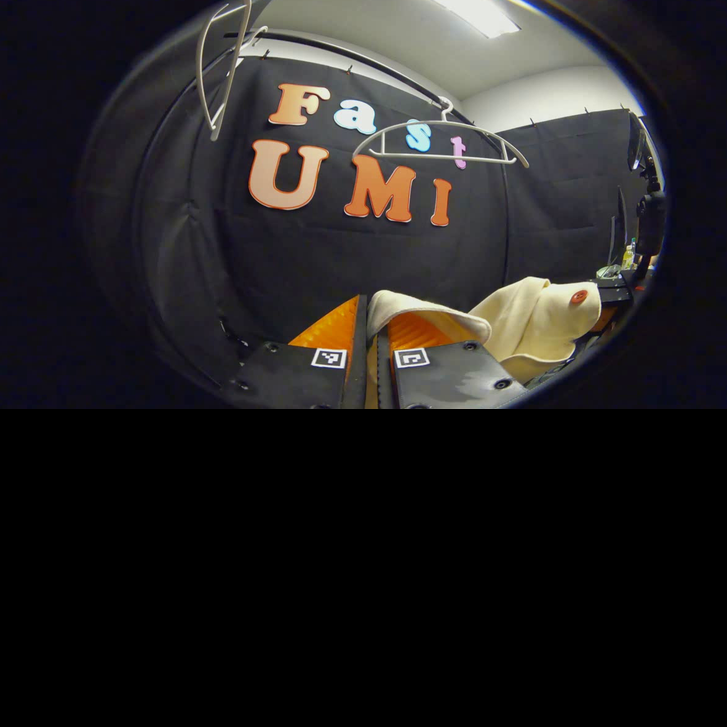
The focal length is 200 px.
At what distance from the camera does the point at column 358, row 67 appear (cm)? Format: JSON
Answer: {"answer_cm": 149}
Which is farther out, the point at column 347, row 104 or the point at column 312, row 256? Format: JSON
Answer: {"answer": "point at column 347, row 104"}
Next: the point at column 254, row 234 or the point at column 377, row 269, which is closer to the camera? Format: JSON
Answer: {"answer": "point at column 254, row 234"}
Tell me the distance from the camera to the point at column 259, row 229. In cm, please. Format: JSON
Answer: {"answer_cm": 69}
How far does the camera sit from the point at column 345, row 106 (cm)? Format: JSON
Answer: {"answer_cm": 94}
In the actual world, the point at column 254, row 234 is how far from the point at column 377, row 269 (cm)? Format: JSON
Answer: {"answer_cm": 54}
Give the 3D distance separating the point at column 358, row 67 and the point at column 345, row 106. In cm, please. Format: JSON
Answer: {"answer_cm": 107}
